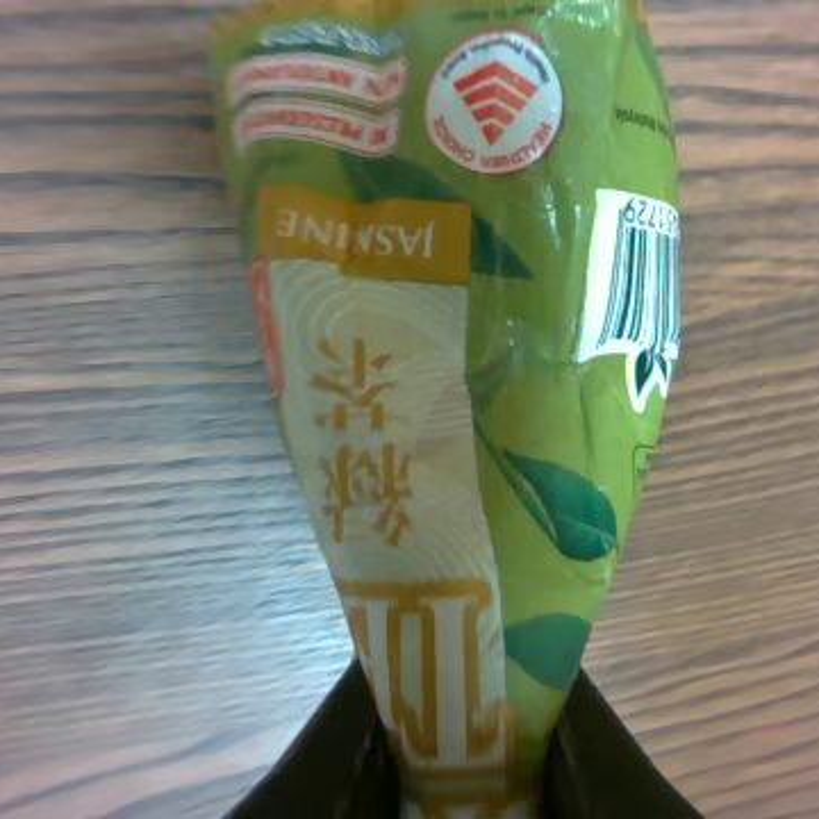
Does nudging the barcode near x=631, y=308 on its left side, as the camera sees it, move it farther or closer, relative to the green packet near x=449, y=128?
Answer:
Farther
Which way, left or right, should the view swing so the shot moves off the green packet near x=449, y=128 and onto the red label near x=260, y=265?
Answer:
Left
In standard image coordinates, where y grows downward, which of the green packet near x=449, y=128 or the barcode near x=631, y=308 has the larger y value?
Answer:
The barcode
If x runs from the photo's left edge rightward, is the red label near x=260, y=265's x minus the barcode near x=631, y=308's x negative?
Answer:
Yes
